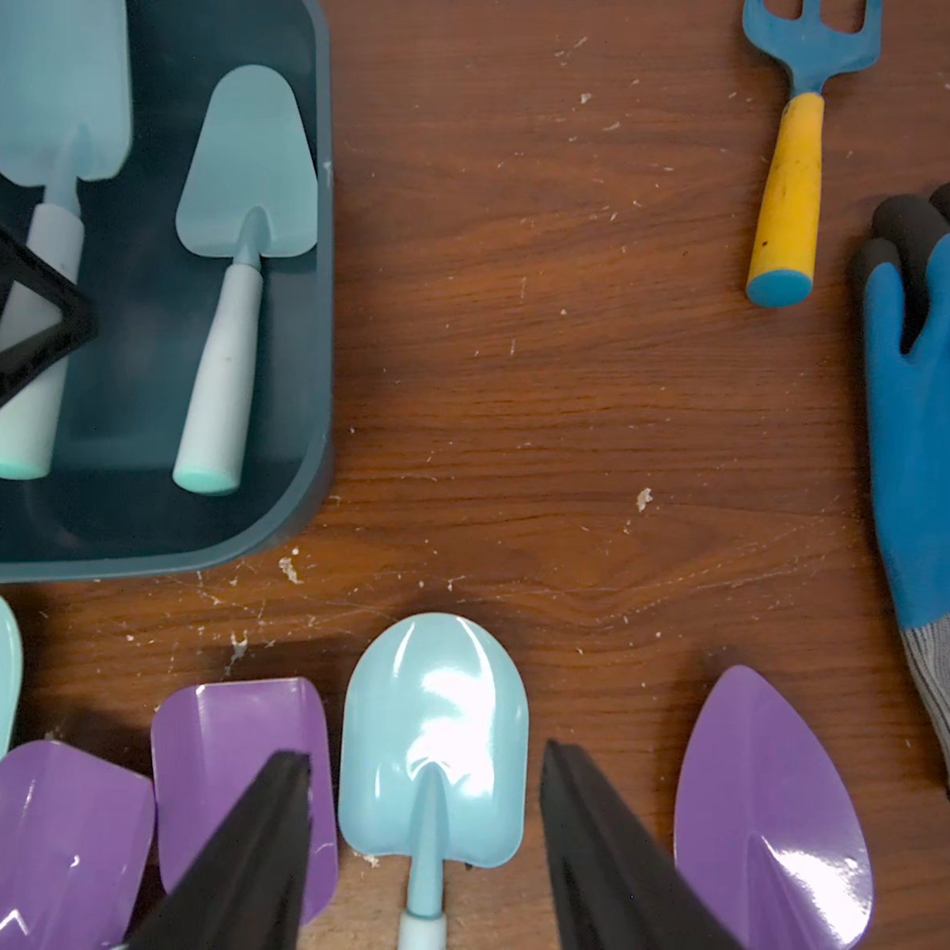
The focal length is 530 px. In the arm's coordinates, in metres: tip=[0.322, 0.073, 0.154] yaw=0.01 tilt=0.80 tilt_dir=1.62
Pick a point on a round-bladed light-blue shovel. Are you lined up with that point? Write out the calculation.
Round-bladed light-blue shovel: at (435, 723)
Where the gripper would land if it went straight down: (429, 724)
Gap right in the image ≈ 0.003 m
Gap up in the image ≈ 0.000 m
Image right, in the arm's axes = (cos(yaw), sin(yaw)) = (cos(0.01), sin(0.01)) = (1.000, 0.010)
Image up, in the arm's axes = (-sin(yaw), cos(yaw)) = (-0.010, 1.000)
Move = gap right × image right + gap up × image up = 0.003 × (1.000, 0.010) + 0.000 × (-0.010, 1.000) = (0.003, 0.000) m
New position = tip + move = (0.322, 0.073) + (0.003, 0.000) = (0.325, 0.073) m
Distance to move = √(0.003² + 0.000²) = 0.003 m
Lined up (within 0.02 m)? 0.003 < 0.02, so yes
